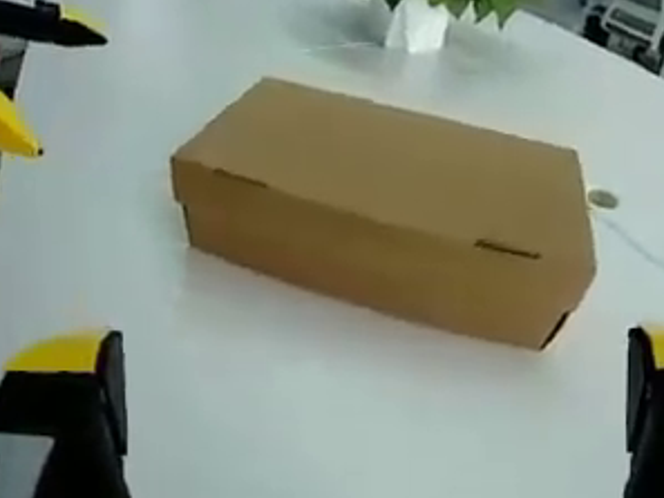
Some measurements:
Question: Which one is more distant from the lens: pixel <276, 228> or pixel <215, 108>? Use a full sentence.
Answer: Of the pair pixel <276, 228> and pixel <215, 108>, the one farther out is pixel <215, 108>.

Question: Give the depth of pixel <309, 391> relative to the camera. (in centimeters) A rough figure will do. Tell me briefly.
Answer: Pixel <309, 391> is at a depth of 30 cm.

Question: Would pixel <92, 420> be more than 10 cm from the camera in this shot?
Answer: nope

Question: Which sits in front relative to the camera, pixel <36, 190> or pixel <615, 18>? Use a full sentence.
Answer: In the comparison between pixel <36, 190> and pixel <615, 18>, the closer to the camera is pixel <36, 190>.

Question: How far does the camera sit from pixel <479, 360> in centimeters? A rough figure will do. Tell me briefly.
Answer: The picture puts pixel <479, 360> at a depth of 32 cm.

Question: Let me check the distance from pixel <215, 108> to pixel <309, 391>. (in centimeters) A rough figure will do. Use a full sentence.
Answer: A straight line from pixel <215, 108> to pixel <309, 391> would be 39 cm long.

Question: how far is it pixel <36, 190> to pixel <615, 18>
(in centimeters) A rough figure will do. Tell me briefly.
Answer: The 3D distance between pixel <36, 190> and pixel <615, 18> comes to 344 cm.

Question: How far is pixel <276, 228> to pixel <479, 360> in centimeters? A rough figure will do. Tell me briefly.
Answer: From pixel <276, 228> to pixel <479, 360> it is 17 cm.

